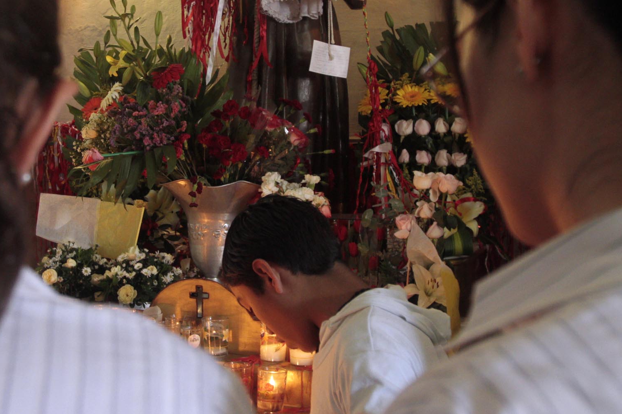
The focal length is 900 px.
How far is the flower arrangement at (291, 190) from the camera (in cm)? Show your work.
Edges: (260, 184), (330, 207)
True span ≈ 25.4 cm
Span in the image = √((330 − 260)² + (207 − 184)²) = 74 px
Depth = focal length × true span / span in the image = 900 × 25.4 / 74 = 308.9 cm
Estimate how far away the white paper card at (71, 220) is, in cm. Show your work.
Edges: (37, 216), (96, 222)
True span ≈ 21.5 cm
Span in the image = √((96 − 37)² + (222 − 216)²) = 59 px
Depth = focal length × true span / span in the image = 900 × 21.5 / 59 = 328.0 cm
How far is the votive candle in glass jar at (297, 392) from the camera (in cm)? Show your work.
Edges: (298, 366), (295, 413)
True span ≈ 12.8 cm
Span in the image = √((298 − 295)² + (413 − 366)²) = 47 px
Depth = focal length × true span / span in the image = 900 × 12.8 / 47 = 245.1 cm
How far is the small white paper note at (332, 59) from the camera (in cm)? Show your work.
Edges: (311, 55), (349, 62)
True span ≈ 16.7 cm
Span in the image = √((349 − 311)² + (62 − 55)²) = 39 px
Depth = focal length × true span / span in the image = 900 × 16.7 / 39 = 385.4 cm
